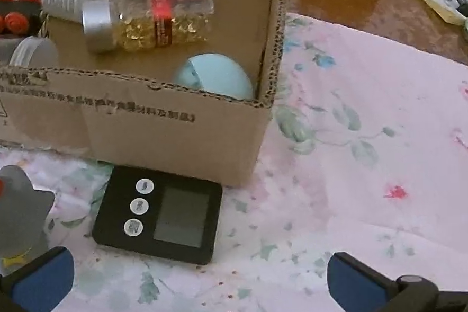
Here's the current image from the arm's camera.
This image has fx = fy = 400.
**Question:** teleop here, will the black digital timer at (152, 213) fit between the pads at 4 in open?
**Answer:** Yep.

